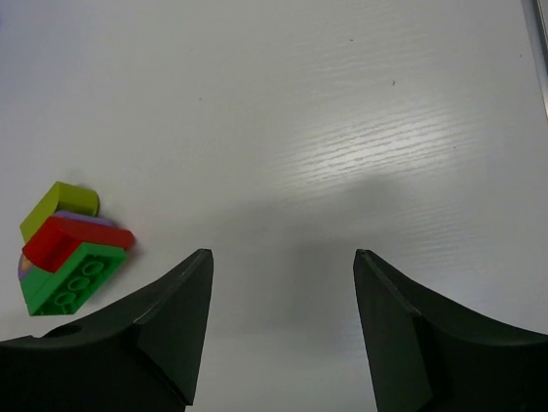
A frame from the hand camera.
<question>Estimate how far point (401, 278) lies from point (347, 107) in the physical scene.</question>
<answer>16.4 cm</answer>
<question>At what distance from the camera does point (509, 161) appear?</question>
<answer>22.6 cm</answer>
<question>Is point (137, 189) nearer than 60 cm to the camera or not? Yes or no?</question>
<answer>Yes</answer>
